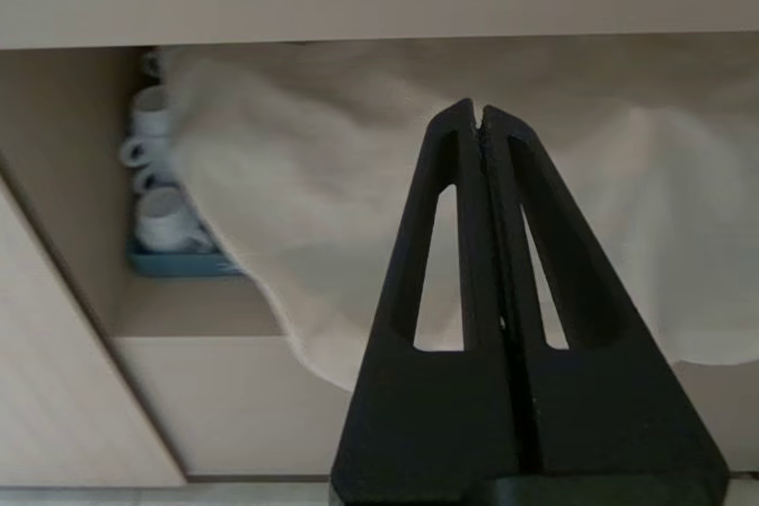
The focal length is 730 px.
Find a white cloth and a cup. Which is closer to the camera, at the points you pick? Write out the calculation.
White cloth: pixel (677, 118), depth ≈ 73.5 cm
Cup: pixel (170, 231), depth ≈ 84.0 cm
Comparison: 73.5 < 84.0
Closer to the camera: white cloth
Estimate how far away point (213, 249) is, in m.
0.860
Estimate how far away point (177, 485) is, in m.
1.038
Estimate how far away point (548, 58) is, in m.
0.807
